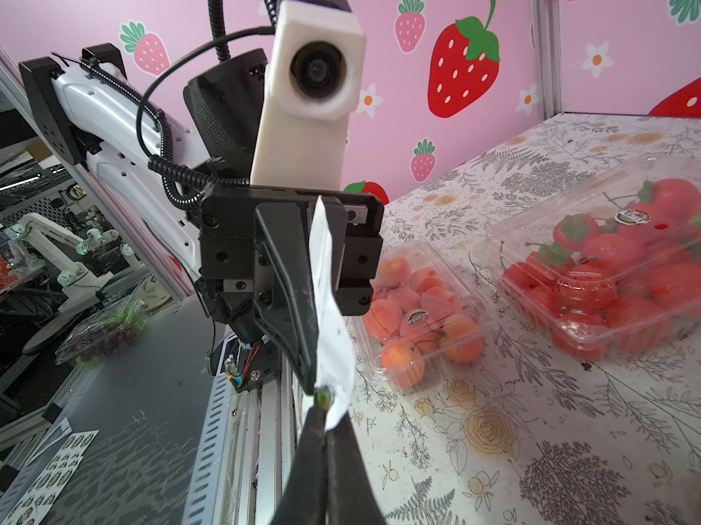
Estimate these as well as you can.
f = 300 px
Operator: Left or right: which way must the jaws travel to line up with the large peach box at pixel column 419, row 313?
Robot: right
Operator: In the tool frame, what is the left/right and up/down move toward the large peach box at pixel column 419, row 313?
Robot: right 10.0 cm / down 10.7 cm
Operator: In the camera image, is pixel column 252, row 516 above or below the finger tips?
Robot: below
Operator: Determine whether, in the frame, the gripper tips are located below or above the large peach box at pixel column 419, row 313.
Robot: below
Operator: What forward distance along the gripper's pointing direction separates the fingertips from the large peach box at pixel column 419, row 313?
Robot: about 20.0 cm
